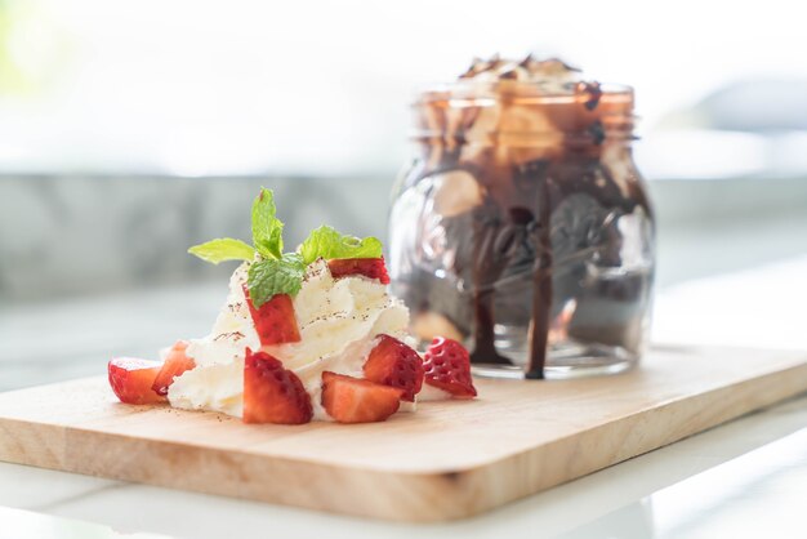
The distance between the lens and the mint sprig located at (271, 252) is 60.1 cm.
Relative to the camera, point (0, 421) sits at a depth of 56.2 cm.
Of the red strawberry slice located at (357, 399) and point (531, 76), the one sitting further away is point (531, 76).
